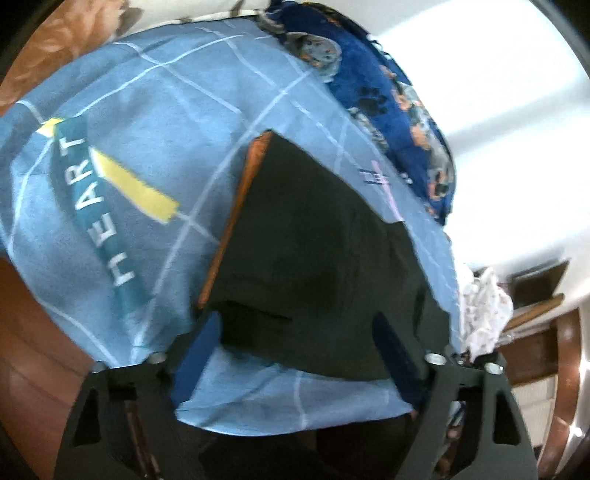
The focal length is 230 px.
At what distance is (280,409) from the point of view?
136 mm

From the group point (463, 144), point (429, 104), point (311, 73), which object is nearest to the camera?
point (311, 73)

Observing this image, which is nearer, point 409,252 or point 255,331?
point 255,331

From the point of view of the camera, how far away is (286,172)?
165mm

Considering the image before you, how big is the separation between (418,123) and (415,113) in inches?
1.05

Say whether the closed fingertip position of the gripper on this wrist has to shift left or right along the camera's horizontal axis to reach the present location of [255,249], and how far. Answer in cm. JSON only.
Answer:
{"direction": "left", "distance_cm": 2.6}

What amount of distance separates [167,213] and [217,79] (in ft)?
0.561

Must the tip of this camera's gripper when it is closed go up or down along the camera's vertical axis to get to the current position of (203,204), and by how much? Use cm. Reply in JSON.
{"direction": "up", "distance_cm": 6.6}

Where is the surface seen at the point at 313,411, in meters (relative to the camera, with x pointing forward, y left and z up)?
(0.147, -0.014, -0.128)

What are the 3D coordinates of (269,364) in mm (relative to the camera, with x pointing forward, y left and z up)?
(149, 19, -83)

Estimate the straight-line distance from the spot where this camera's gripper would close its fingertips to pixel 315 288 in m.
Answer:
0.043

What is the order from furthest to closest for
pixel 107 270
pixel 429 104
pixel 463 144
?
pixel 463 144
pixel 429 104
pixel 107 270

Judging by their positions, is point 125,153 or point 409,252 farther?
point 409,252

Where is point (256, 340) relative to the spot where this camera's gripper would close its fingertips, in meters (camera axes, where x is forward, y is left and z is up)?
(0.001, 0.024, -0.021)

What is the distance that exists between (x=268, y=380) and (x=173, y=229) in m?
0.122

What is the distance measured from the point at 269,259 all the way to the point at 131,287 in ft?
0.293

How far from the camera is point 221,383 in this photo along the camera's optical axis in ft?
0.397

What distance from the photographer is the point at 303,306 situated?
0.525ft

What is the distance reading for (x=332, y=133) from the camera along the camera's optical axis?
12.81 inches

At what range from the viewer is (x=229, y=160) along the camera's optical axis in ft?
0.566

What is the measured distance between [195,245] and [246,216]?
0.126 ft

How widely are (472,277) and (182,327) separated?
143.6 centimetres

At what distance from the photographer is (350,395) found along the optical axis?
17.9 cm

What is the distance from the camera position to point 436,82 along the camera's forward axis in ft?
1.391

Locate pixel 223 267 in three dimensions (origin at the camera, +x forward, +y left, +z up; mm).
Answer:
(126, 42, -10)

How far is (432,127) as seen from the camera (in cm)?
50.3

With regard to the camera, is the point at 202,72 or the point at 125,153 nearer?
the point at 125,153
